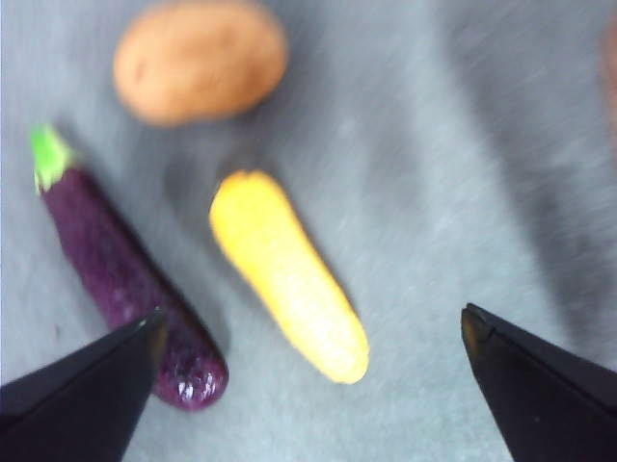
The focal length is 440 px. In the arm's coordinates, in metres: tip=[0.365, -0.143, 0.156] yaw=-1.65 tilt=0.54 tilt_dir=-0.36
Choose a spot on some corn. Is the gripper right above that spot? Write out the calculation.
Corn: at (287, 274)
Going straight down, the gripper lands at: (284, 312)
Gap right in the image ≈ 0.001 m
Gap up in the image ≈ 0.020 m
Image right, in the arm's axes = (cos(yaw), sin(yaw)) = (cos(-1.65), sin(-1.65)) = (-0.079, -0.997)
Image up, in the arm's axes = (-sin(yaw), cos(yaw)) = (0.997, -0.079)
Move = gap right · image right + gap up · image up = 0.001 · (-0.079, -0.997) + 0.020 · (0.997, -0.079) = (0.020, -0.003) m
Goal = tip + move = (0.365, -0.143) + (0.020, -0.003) = (0.385, -0.146) m
Distance to move = √(0.020² + (-0.003)²) = 0.02022 m
Lined up (within 0.02 m)? 0.02022 ≥ 0.02, so no
